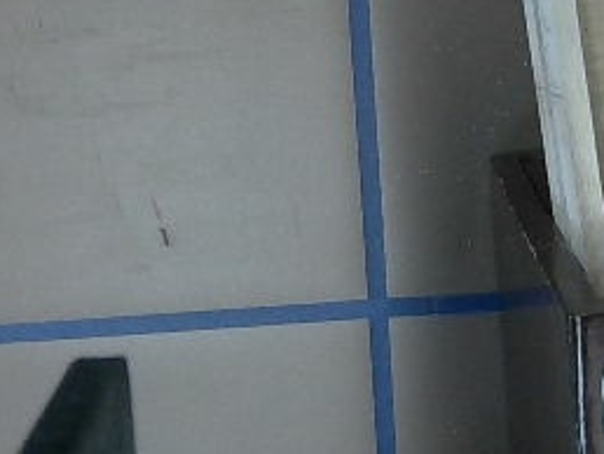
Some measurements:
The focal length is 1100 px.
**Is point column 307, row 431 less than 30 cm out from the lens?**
no

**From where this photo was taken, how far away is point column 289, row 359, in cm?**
approx. 55.5 cm

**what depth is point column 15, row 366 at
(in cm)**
approx. 56.6 cm

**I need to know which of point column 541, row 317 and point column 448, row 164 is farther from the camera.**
point column 448, row 164

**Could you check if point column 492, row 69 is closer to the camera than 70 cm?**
yes

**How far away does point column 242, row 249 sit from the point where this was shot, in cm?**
approx. 54.1 cm

